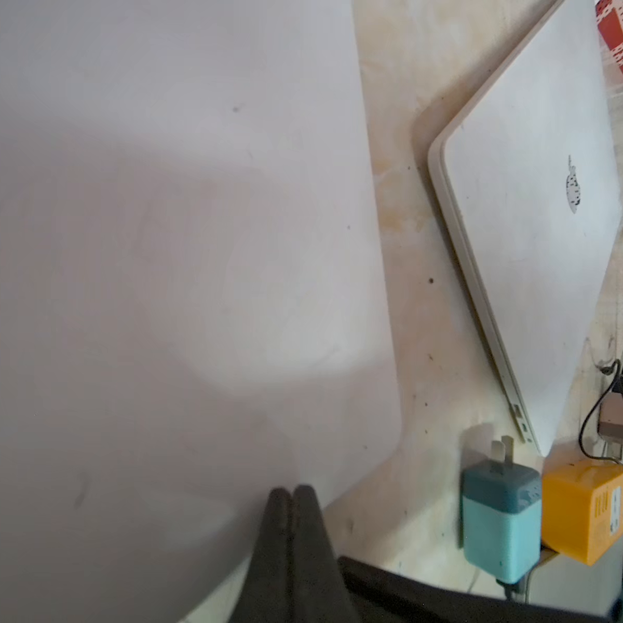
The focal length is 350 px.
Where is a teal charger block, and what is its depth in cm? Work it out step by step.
Location: (500, 523)
Opposite edges: (460, 518), (541, 518)
Size in the image = 541 - 460 = 81 px
Real size: about 4.3 cm
Distance = focal length * real size / size in the image = 350 * 4.3 / 81 = 18.6 cm
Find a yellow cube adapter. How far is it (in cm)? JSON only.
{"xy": [589, 504], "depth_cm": 24.1}
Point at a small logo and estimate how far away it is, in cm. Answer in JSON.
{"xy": [573, 191], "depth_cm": 25.8}
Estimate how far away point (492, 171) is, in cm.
17.7
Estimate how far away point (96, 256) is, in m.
0.070
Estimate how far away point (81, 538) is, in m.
0.069
